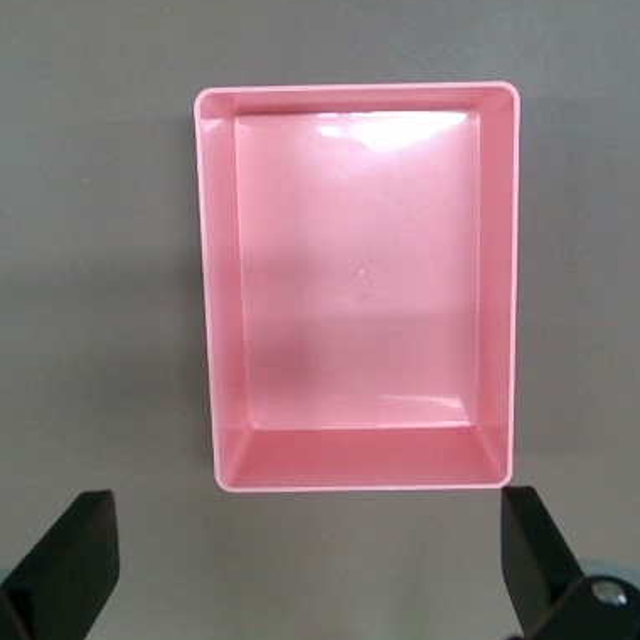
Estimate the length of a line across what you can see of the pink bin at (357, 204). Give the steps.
Real size ≈ 24.6 cm
Edge pixels: (205, 289), (514, 284)
Size in the image = sqrt((514 - 205)^2 + (289 - 284)^2) = 309 px
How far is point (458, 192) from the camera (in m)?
0.589
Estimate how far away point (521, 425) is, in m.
0.625
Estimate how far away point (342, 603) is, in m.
0.658
